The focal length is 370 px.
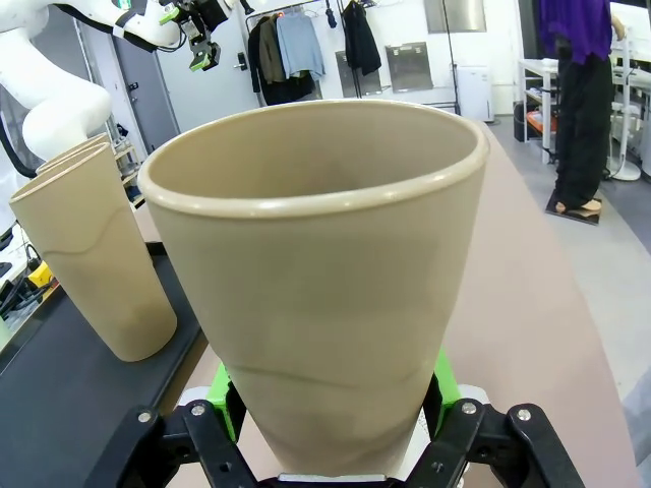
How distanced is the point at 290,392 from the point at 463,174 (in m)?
0.062

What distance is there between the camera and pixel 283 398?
86 millimetres

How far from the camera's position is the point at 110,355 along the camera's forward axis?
10.47 inches

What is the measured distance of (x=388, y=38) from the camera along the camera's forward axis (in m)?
3.143

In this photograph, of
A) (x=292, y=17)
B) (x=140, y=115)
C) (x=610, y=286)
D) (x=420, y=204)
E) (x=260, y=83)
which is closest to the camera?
(x=420, y=204)

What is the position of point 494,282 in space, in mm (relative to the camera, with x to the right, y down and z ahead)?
(124, 21, 264)

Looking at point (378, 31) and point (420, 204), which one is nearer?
point (420, 204)

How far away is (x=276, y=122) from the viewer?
4.43 inches

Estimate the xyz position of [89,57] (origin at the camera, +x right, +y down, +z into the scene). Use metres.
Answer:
(-2.244, -1.820, 2.531)

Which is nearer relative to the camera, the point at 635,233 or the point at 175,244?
the point at 175,244

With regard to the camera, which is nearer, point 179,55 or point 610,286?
point 610,286

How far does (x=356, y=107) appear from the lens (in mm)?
108

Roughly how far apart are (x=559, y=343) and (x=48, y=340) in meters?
0.454

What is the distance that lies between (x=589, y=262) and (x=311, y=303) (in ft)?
5.845

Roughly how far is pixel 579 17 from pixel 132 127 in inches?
185.16

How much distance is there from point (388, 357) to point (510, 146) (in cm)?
305.2

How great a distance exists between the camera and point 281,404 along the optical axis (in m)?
0.089

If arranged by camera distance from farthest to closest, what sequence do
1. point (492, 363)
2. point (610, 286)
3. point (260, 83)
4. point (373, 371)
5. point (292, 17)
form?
1. point (260, 83)
2. point (292, 17)
3. point (610, 286)
4. point (492, 363)
5. point (373, 371)

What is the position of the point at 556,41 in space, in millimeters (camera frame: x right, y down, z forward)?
(1132, -1076, 1392)

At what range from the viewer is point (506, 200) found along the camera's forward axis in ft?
1.187

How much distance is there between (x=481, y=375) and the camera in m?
0.199

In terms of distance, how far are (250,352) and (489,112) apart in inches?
147.99

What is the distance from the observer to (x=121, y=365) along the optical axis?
25.4cm
